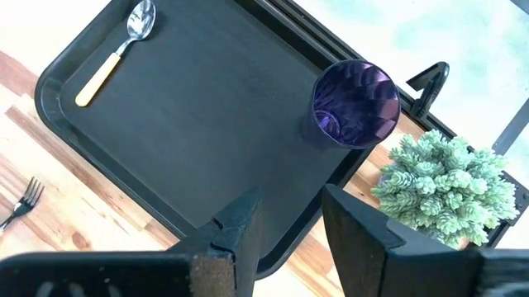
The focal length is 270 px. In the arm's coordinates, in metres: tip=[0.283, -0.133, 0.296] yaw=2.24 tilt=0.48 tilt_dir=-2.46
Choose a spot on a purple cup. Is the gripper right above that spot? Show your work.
Purple cup: at (350, 120)
Spot straight below the gripper: (278, 185)
Gap right in the picture ≈ 0.102 m
Gap up in the picture ≈ 0.094 m
Picture right, in the arm's axes = (cos(yaw), sin(yaw)) = (cos(2.24), sin(2.24)) = (-0.620, 0.784)
Picture up, in the arm's axes = (-sin(yaw), cos(yaw)) = (-0.784, -0.620)
Move = gap right × picture right + gap up × picture up = 0.102 × (-0.620, 0.784) + 0.094 × (-0.784, -0.620) = (-0.137, 0.022) m
Target = tip + move = (0.283, -0.133) + (-0.137, 0.022) = (0.146, -0.111) m
Distance to move = √((-0.137)² + 0.022²) = 0.139 m
Lined up (within 0.02 m)? 0.139 ≥ 0.02, so no
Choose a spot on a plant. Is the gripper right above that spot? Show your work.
Plant: at (443, 190)
Spot straight below the gripper: (278, 185)
Gap right in the picture ≈ 0.178 m
Gap up in the picture ≈ -0.004 m
Picture right, in the arm's axes = (cos(yaw), sin(yaw)) = (cos(2.24), sin(2.24)) = (-0.620, 0.784)
Picture up, in the arm's axes = (-sin(yaw), cos(yaw)) = (-0.784, -0.620)
Move = gap right × picture right + gap up × picture up = 0.178 × (-0.620, 0.784) + (-0.004) × (-0.784, -0.620) = (-0.107, 0.142) m
Target = tip + move = (0.283, -0.133) + (-0.107, 0.142) = (0.176, 0.009) m
Distance to move = √((-0.107)² + 0.142²) = 0.178 m
Lined up (within 0.02 m)? 0.178 ≥ 0.02, so no
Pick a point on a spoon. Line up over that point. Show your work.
Spoon: at (140, 23)
Spot straight below the gripper: (278, 185)
Gap right in the picture ≈ -0.219 m
Gap up in the picture ≈ 0.254 m
Picture right, in the arm's axes = (cos(yaw), sin(yaw)) = (cos(2.24), sin(2.24)) = (-0.620, 0.784)
Picture up, in the arm's axes = (-sin(yaw), cos(yaw)) = (-0.784, -0.620)
Move = gap right × picture right + gap up × picture up = -0.219 × (-0.620, 0.784) + 0.254 × (-0.784, -0.620) = (-0.063, -0.329) m
Target = tip + move = (0.283, -0.133) + (-0.063, -0.329) = (0.220, -0.462) m
Distance to move = √((-0.063)² + (-0.329)²) = 0.335 m
Lined up to begin with (within 0.02 m)? 0.335 ≥ 0.02, so no
